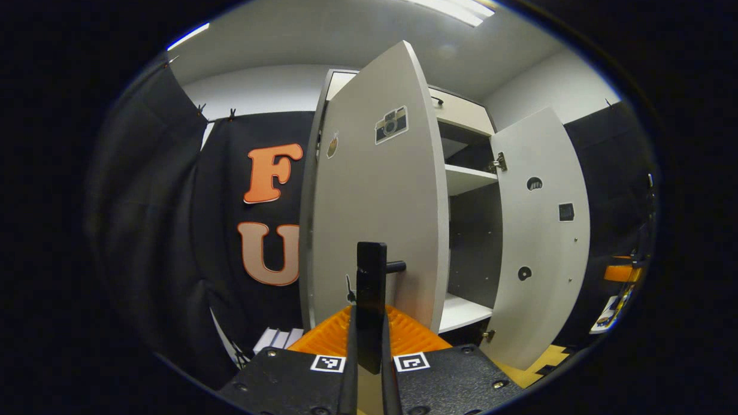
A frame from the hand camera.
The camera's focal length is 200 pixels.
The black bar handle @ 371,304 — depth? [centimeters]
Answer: I'd estimate 11.0 cm.
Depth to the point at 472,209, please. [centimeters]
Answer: Around 56.6 cm.
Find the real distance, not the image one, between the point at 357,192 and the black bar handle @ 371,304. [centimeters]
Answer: About 12.9 cm, straight-line.
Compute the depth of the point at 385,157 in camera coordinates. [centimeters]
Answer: Around 16.8 cm.
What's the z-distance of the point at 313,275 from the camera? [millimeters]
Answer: The depth is 296 mm.
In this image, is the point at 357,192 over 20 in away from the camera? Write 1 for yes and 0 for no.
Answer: 0
